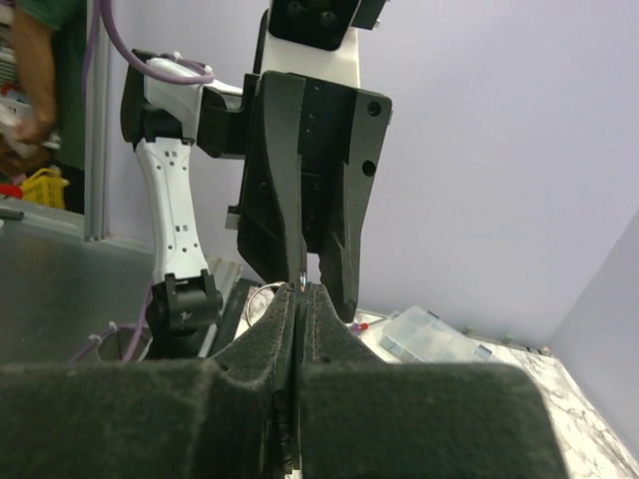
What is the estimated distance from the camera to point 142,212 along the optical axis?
792mm

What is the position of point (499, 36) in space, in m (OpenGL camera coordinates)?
(0.295, 0.344, -0.645)

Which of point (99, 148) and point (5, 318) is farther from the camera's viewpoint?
point (99, 148)

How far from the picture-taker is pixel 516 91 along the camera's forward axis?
0.684 m

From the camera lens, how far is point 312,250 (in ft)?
0.774

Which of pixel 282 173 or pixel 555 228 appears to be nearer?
pixel 282 173

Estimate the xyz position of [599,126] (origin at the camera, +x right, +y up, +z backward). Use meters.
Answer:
(0.510, 0.214, -0.711)

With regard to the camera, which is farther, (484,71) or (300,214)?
(484,71)

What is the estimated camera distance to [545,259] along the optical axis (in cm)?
83.7

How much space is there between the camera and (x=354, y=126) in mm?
204

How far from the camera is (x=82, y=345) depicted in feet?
1.821

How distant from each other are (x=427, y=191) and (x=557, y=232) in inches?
11.67

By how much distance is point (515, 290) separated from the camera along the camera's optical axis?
87.1 centimetres

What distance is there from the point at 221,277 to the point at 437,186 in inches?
18.36

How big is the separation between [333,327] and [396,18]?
2.203 feet

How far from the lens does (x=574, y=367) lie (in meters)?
0.847

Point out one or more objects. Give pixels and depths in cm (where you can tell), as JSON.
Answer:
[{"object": "box", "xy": [429, 337], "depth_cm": 75.1}, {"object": "keyring", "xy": [262, 299]}]

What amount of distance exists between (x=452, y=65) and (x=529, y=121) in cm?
18.0
